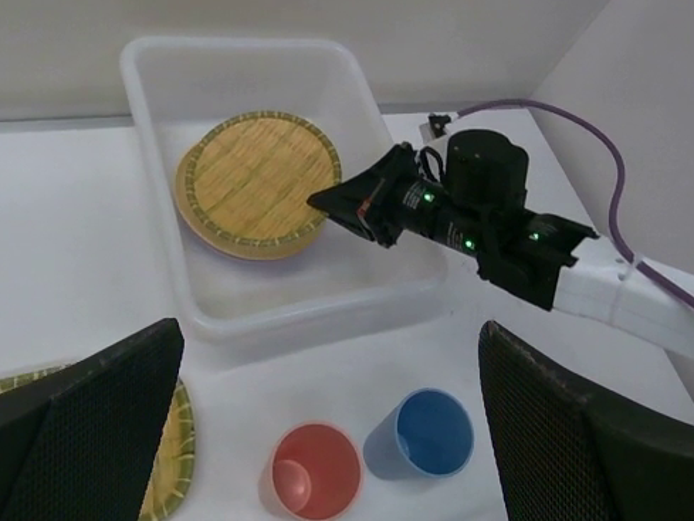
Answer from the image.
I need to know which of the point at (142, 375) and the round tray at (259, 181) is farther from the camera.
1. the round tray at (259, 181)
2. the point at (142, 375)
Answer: 1
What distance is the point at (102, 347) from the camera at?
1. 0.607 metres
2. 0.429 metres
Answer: 1
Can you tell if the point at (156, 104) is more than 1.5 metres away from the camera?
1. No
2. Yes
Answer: 1
